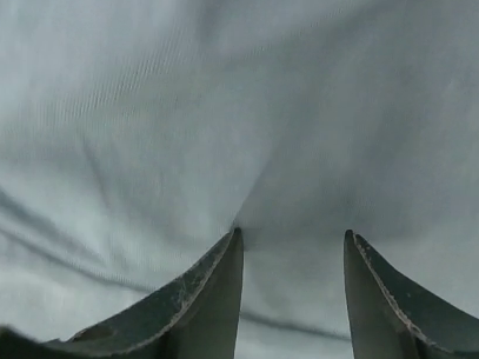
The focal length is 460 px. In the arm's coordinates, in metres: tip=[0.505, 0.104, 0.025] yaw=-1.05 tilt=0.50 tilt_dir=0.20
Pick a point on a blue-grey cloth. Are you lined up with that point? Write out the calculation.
Blue-grey cloth: at (432, 74)
Spot straight below the gripper: (286, 226)
Error right in the picture ≈ 0.046 m
Error up in the picture ≈ 0.051 m
Picture right, in the arm's axes = (cos(yaw), sin(yaw)) = (cos(-1.05), sin(-1.05)) = (0.498, -0.867)
Picture up, in the arm's axes = (-sin(yaw), cos(yaw)) = (0.867, 0.498)
Move = error right × picture right + error up × picture up = 0.046 × (0.498, -0.867) + 0.051 × (0.867, 0.498) = (0.067, -0.014) m
New position = tip + move = (0.505, 0.104) + (0.067, -0.014) = (0.572, 0.090) m
Distance to move = √(0.067² + (-0.014)²) = 0.068 m
Lined up (within 0.02 m)? 0.068 ≥ 0.02, so no
